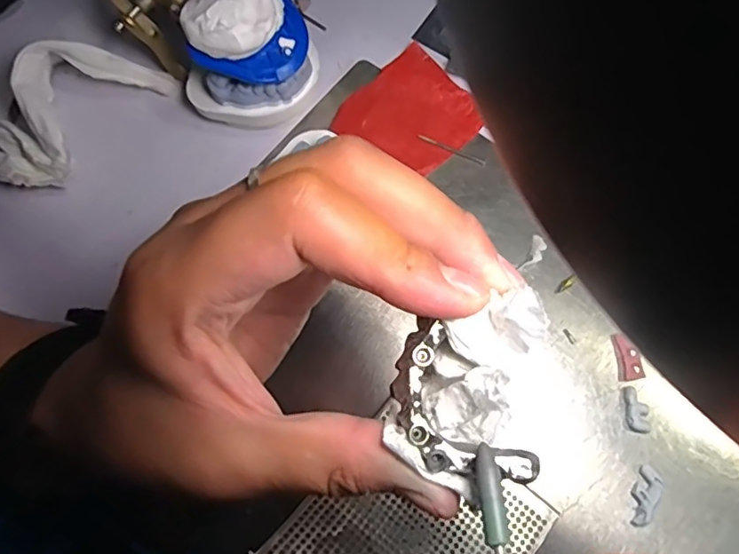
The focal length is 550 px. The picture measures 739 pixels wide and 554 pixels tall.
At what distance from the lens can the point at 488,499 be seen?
12.8 cm

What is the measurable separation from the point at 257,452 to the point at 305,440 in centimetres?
1.4

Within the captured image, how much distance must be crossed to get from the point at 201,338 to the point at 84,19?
0.340 m

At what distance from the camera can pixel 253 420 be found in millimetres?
153

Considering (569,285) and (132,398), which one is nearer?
(132,398)

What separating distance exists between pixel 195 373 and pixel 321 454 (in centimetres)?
3.9

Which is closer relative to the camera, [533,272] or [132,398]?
[132,398]

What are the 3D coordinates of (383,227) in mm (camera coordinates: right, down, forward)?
(3, -12, 130)

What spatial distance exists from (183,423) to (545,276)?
21.2 centimetres

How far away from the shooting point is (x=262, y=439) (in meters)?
0.152

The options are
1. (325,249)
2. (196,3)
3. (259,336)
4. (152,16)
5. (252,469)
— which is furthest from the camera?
(152,16)

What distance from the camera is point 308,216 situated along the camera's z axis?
125 millimetres

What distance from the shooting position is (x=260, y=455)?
0.152 metres

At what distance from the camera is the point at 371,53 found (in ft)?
1.852

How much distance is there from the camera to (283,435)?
15.1 cm

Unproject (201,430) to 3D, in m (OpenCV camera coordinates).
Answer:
(-0.046, 0.042, 0.154)

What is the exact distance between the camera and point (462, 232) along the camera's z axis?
0.140 metres

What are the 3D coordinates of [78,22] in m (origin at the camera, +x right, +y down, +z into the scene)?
(-0.194, -0.170, 0.384)

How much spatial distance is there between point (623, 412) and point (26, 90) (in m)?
0.375

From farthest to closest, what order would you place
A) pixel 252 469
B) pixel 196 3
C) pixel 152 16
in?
pixel 152 16
pixel 196 3
pixel 252 469

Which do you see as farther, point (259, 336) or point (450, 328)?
point (259, 336)

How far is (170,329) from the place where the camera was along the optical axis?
14.0cm

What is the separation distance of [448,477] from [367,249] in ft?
0.200
